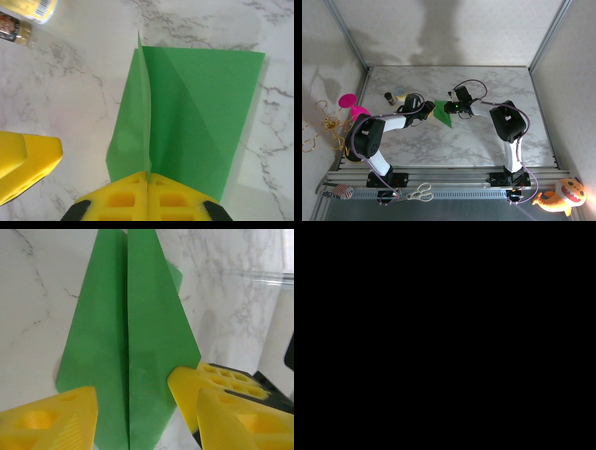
Could you work out how far sideways the hand needs to shift to line up with the plane at pixel [135, 324]? (Unit: millimetres) Return JSON. Count right as positive.

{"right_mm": -8}

Ignoring left-right and up-down, how far ahead of the fingers along the tool axis is the plane at pixel [135, 324]? (Unit: millimetres) Return JSON.

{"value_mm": 59}

